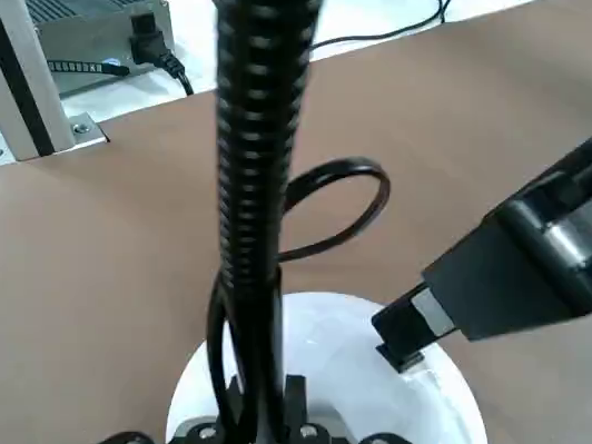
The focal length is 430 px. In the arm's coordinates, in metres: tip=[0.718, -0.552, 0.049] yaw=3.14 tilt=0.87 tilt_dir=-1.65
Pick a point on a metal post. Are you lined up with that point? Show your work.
Metal post: pixel (1, 70)
Where the gripper would land, going straight down: (270, 399)
Gap right in the picture ~ -0.174 m
Gap up in the picture ~ 0.192 m
Picture right, in the arm's axes = (cos(yaw), sin(yaw)) = (cos(3.14), sin(3.14)) = (-1.000, 0.002)
Picture up, in the arm's axes = (-sin(yaw), cos(yaw)) = (-0.002, -1.000)
Move = gap right * picture right + gap up * picture up = -0.174 * (-1.000, 0.002) + 0.192 * (-0.002, -1.000) = (0.174, -0.192) m
Goal = tip + move = (0.718, -0.552) + (0.174, -0.192) = (0.892, -0.744) m
Distance to move = sqrt(0.174**2 + (-0.192)**2) = 0.259 m
Lined up (within 0.02 m)? 0.259 >= 0.02, so no
